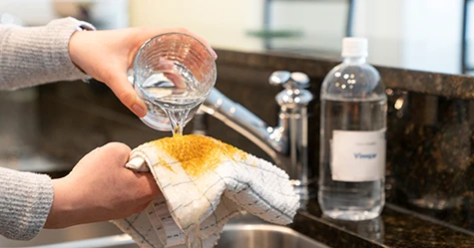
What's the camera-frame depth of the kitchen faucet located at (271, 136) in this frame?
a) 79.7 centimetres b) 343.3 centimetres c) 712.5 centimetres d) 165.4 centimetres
d
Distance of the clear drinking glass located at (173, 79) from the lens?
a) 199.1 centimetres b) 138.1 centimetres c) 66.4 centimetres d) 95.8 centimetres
b
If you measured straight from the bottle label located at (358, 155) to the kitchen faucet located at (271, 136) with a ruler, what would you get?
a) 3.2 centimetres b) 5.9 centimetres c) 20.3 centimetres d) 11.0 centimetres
c
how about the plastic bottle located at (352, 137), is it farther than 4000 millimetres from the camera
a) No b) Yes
a
